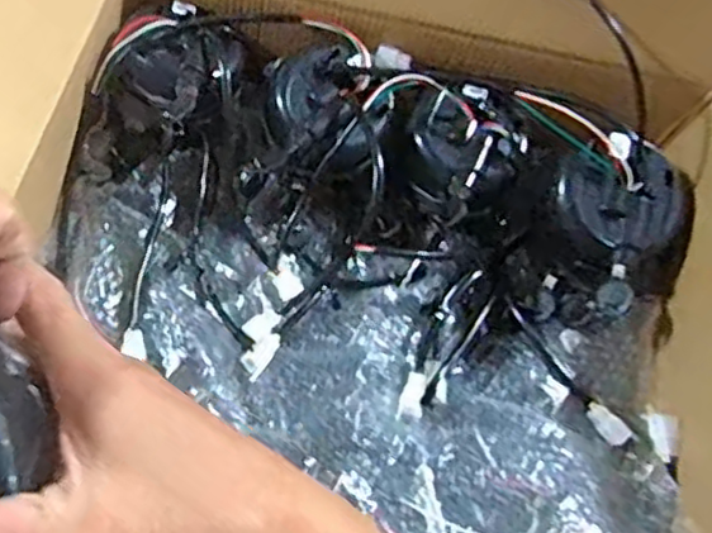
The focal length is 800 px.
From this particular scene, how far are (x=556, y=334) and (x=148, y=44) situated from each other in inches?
16.27

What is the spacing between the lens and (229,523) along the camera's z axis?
257 mm

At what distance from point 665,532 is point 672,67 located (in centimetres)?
36.7

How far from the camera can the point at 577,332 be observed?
0.71 metres

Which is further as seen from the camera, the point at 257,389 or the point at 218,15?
the point at 218,15

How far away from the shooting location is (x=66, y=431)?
10.09 inches

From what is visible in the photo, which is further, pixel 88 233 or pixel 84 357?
pixel 88 233

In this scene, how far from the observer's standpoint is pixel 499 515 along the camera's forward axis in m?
0.61

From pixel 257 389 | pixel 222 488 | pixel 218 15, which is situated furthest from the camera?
pixel 218 15

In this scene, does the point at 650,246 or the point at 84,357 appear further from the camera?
the point at 650,246

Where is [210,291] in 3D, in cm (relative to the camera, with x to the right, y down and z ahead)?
(-12.1, 2.1, 66.0)

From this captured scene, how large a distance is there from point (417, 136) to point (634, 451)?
0.30 meters

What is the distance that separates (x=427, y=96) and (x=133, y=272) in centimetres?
29.1

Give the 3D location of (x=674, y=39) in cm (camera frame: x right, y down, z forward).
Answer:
(26.0, -19.1, 71.3)

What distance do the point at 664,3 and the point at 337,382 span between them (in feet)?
1.35

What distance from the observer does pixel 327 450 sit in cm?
60.4

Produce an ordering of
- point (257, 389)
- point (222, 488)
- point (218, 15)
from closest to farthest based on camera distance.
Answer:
point (222, 488) < point (257, 389) < point (218, 15)

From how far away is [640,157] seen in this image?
27.14 inches

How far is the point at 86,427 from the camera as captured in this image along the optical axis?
0.841 feet

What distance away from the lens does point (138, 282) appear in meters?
0.62

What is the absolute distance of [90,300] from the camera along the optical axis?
620 mm

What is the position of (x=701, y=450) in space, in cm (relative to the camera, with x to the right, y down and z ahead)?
(23.6, 12.6, 63.7)

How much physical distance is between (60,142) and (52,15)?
106 mm
